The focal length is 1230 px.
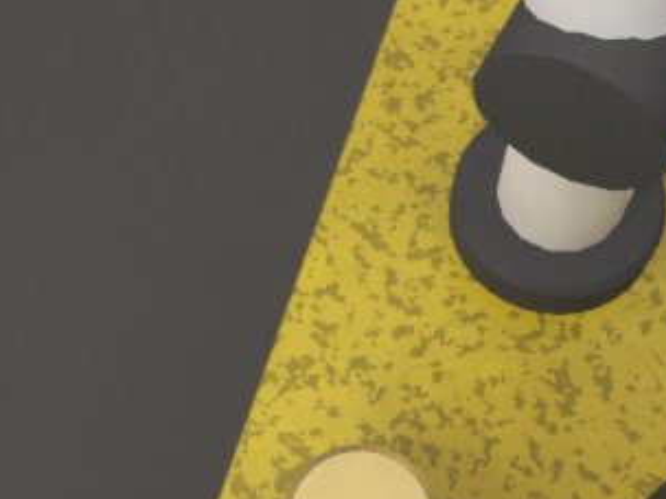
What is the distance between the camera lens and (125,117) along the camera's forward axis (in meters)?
1.56

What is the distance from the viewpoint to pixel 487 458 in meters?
0.64

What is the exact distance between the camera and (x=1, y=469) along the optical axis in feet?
4.55

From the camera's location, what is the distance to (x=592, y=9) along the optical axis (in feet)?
1.50

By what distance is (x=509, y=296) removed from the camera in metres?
0.66
